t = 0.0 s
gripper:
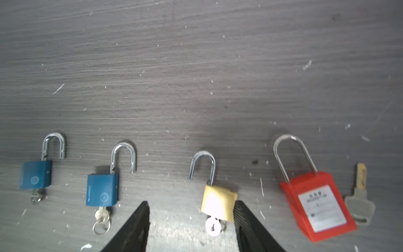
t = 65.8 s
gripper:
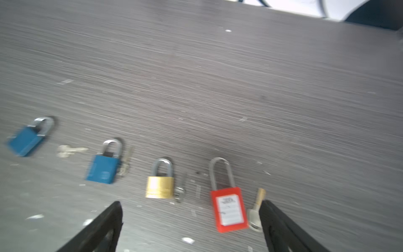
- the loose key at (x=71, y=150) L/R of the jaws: Left
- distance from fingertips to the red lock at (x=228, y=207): 111 millimeters
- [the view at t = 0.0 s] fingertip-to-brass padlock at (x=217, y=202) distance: 66 millimeters
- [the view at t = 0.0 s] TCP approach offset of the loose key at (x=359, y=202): 27 millimeters
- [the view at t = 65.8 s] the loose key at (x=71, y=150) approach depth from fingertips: 129 millimeters
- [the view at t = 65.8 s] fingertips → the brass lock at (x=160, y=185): 119 millimeters
